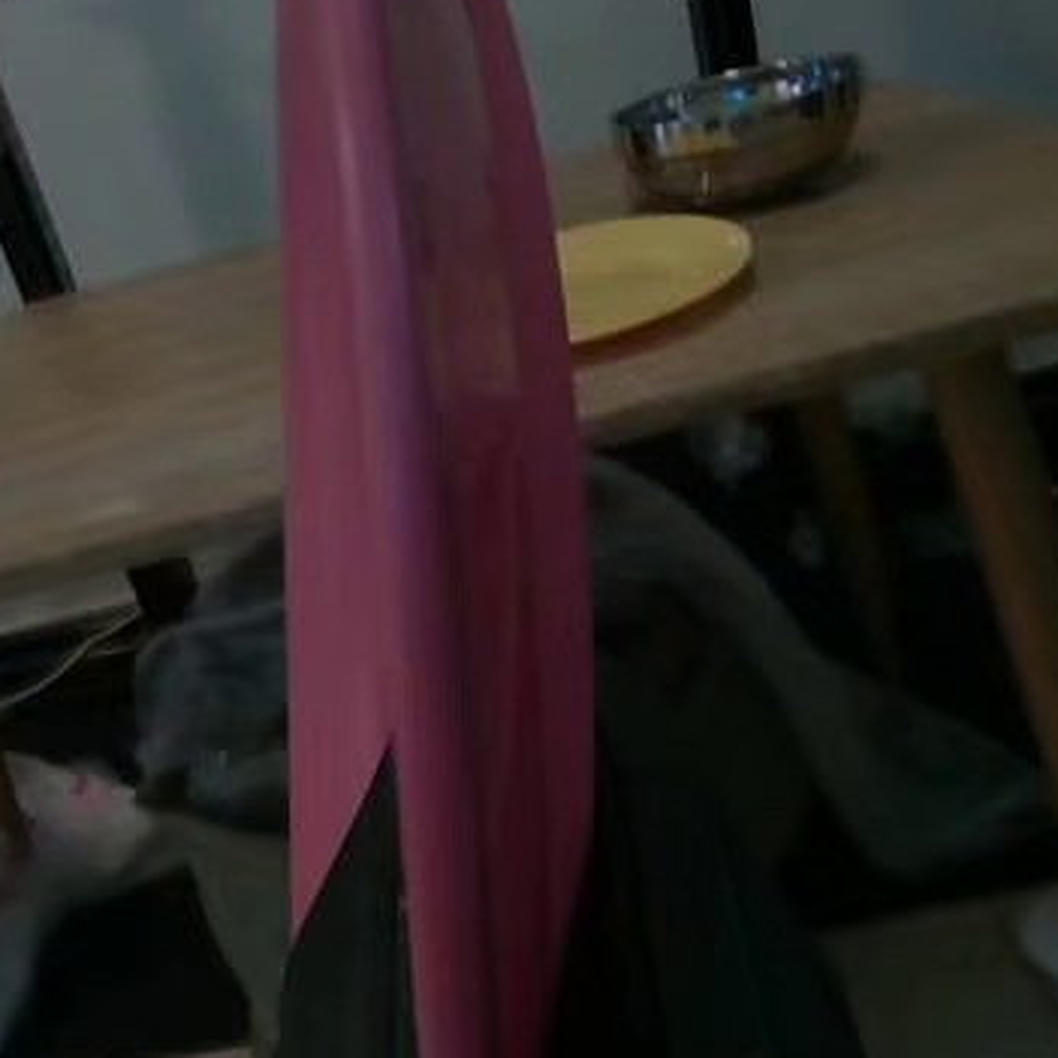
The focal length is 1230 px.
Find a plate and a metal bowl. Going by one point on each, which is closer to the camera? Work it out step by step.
Plate: pixel (649, 269), depth ≈ 65.5 cm
Metal bowl: pixel (749, 134), depth ≈ 73.4 cm
Compare the depths: 65.5 < 73.4
Closer to the camera: plate
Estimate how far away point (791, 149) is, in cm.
73.4
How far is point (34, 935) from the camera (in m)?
1.229
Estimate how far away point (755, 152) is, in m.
0.739
